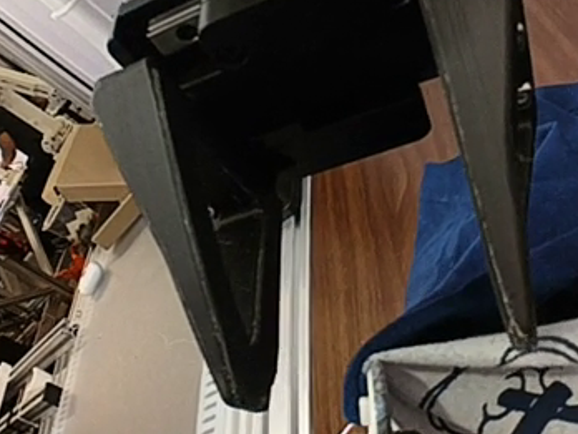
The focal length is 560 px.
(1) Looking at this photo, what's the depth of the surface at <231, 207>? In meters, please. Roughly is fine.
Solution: 0.15 m
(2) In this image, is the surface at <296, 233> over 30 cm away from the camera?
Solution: yes
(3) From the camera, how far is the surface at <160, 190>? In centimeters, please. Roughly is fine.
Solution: 11 cm
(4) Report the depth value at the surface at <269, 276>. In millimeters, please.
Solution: 138 mm
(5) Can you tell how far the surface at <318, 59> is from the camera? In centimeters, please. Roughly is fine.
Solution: 13 cm
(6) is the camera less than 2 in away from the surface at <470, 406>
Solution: no
